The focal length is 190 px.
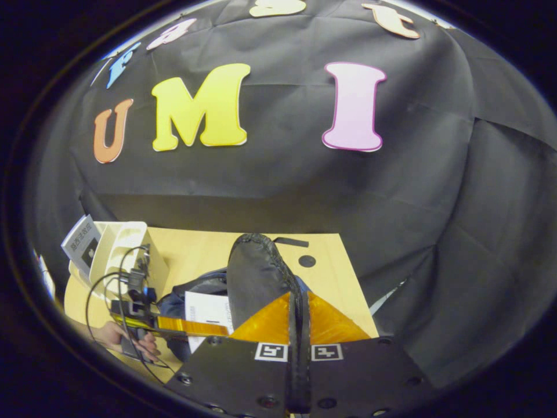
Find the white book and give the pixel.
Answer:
[208, 310]

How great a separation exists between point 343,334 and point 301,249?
0.568 metres

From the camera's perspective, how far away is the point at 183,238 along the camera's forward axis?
0.690 meters

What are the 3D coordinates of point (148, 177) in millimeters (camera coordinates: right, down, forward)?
(-501, -148, 600)

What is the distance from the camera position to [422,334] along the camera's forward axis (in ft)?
1.657

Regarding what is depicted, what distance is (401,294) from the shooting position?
739mm

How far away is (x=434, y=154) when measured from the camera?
1.489 ft

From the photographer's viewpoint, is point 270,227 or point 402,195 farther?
point 270,227

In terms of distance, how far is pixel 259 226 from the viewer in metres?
0.689

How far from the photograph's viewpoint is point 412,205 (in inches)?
21.84

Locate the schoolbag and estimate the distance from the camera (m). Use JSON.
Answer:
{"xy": [193, 285], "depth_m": 0.417}

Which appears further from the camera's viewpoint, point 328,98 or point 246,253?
point 328,98

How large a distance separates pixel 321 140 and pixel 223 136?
0.925 feet

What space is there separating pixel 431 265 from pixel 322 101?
82.6 centimetres

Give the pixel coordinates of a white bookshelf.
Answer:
(123, 250)

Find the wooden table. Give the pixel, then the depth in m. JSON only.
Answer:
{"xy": [329, 273], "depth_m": 0.528}

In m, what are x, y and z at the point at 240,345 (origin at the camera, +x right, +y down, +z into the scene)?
(-0.019, 0.066, 0.062)

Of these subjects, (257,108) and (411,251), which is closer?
(257,108)

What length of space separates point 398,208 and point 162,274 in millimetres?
814

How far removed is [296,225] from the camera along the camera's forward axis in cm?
67.6

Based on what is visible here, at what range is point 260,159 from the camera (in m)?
0.541
